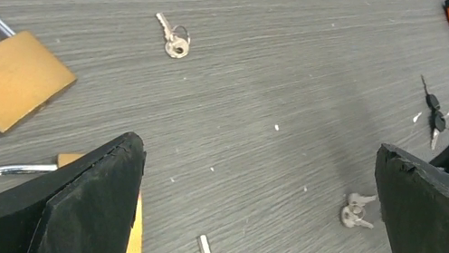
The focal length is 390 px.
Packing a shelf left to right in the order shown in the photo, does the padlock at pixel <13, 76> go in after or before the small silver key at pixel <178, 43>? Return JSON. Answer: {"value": "before"}
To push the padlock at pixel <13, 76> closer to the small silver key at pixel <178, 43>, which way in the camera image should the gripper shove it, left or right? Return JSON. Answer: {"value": "right"}
